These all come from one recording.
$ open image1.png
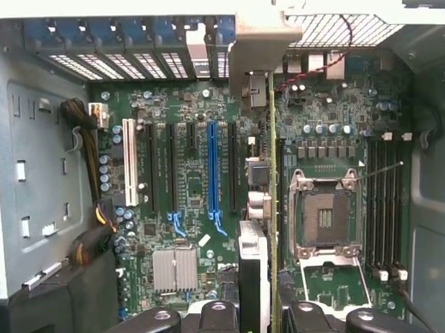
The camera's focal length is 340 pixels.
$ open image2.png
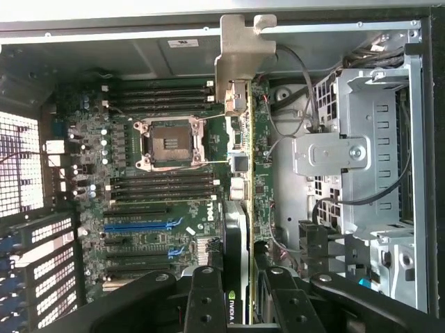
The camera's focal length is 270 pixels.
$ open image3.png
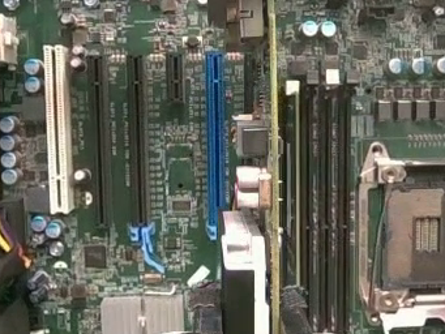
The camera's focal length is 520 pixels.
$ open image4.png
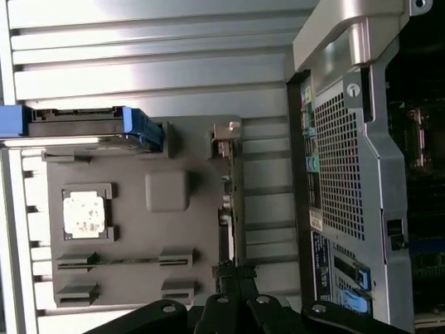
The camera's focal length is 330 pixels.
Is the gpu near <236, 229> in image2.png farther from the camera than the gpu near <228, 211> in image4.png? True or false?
false
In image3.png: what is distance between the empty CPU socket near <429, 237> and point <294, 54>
12.6 cm
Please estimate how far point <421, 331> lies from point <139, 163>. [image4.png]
36.5 cm
